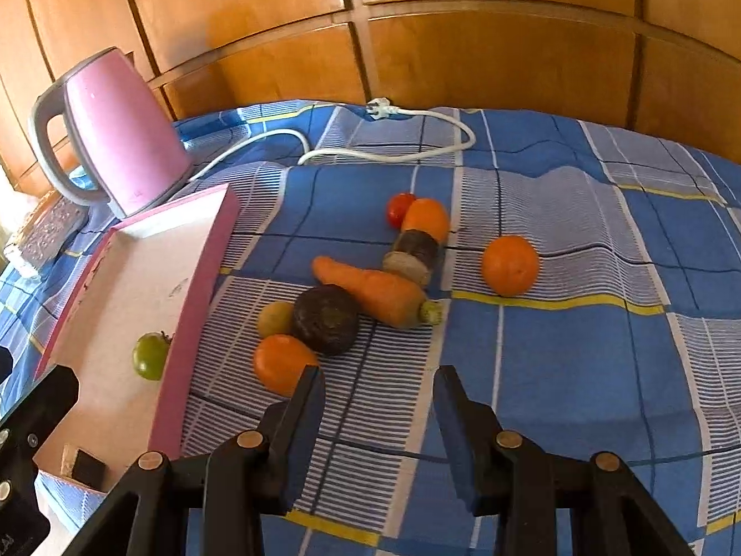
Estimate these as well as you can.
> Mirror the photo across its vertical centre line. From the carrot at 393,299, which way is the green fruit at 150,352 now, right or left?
Right
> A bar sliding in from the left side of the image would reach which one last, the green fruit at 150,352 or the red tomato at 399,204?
The red tomato
